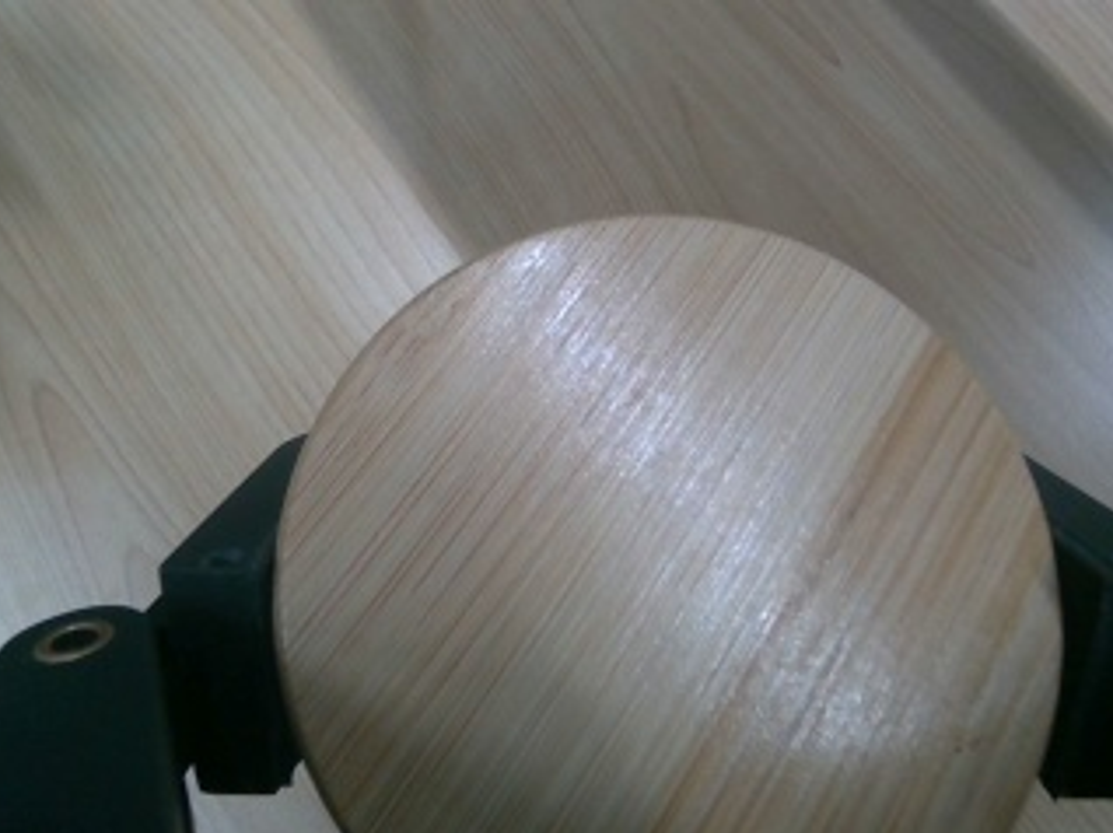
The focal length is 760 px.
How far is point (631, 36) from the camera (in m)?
0.28
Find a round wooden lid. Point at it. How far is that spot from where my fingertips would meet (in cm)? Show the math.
Where the fingertips would meet: pixel (633, 478), depth ≈ 11.2 cm
Round wooden lid: pixel (670, 603), depth ≈ 6.9 cm
Forward = object depth - fingertip depth = 6.9 - 11.2 = -4.3 cm
Right of the fingertips ≈ 0.0 cm
Down from the fingertips ≈ 0.8 cm
Distance = √(forward² + right² + down²) = √((-4.3)² + 0.0² + 0.8²) = 4.4 cm
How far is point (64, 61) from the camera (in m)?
0.26
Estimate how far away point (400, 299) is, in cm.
24.4
